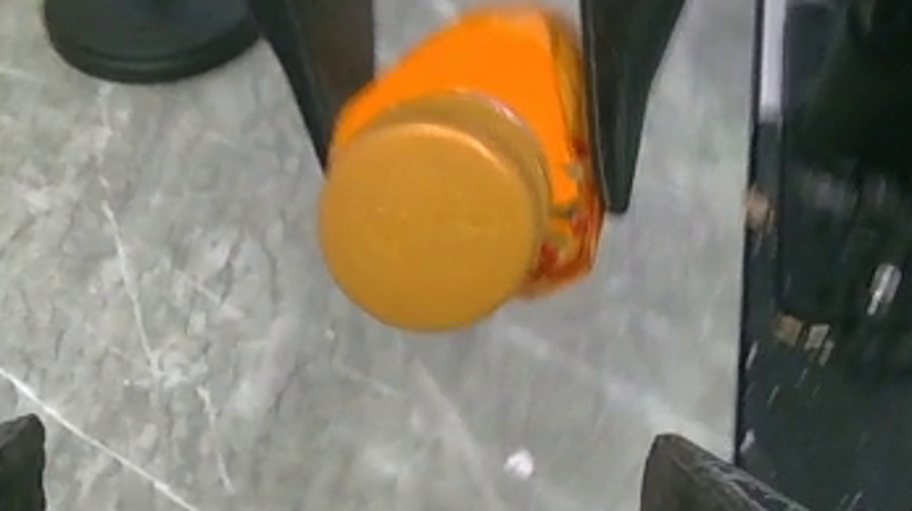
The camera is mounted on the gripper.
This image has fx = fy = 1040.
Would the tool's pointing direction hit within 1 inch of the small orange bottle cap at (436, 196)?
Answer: yes
